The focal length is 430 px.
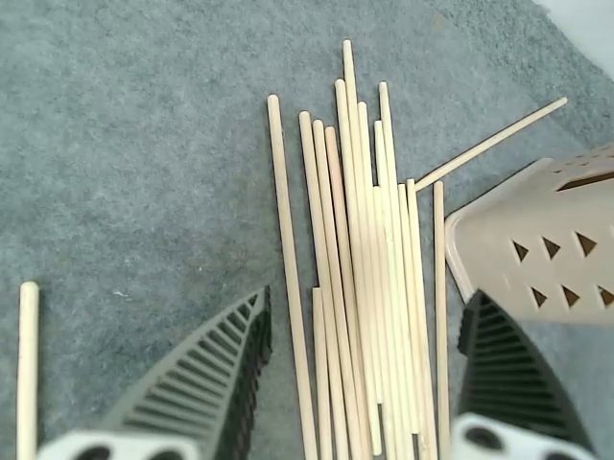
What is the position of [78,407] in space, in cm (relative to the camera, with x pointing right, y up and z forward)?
(-8.3, -6.5, 15.9)

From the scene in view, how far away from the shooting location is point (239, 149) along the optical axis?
0.676ft

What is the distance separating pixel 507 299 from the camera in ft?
0.773

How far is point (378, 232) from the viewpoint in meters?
0.235

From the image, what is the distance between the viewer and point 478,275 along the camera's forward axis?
25.0cm

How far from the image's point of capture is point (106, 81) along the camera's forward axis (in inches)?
7.10

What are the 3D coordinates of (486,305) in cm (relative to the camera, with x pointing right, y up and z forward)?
(5.0, -2.0, 12.0)

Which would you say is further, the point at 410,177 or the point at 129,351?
the point at 410,177

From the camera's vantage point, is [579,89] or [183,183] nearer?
[183,183]

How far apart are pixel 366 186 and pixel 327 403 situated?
0.113 m

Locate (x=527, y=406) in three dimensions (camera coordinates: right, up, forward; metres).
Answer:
(0.042, -0.034, 0.083)

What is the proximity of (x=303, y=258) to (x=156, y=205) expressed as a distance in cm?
7.4

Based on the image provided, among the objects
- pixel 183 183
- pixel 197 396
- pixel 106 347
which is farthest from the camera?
pixel 183 183

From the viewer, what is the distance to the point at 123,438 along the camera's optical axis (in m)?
0.075

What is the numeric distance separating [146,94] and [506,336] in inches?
6.56

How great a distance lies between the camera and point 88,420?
0.160 metres

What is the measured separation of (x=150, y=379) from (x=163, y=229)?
0.102 m

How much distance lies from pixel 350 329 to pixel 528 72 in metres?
0.258

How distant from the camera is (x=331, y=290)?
217mm

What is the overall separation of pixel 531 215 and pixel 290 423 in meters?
0.153

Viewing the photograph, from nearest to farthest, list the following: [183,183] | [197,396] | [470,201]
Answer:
[197,396]
[183,183]
[470,201]

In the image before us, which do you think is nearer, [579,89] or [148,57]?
[148,57]

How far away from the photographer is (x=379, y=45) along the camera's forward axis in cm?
26.2
